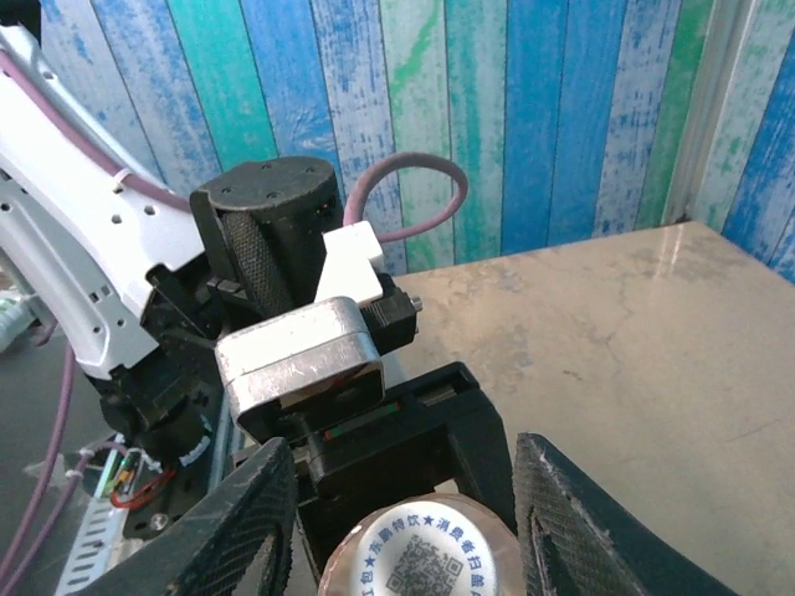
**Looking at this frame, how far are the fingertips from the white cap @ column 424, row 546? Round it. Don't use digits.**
two centimetres

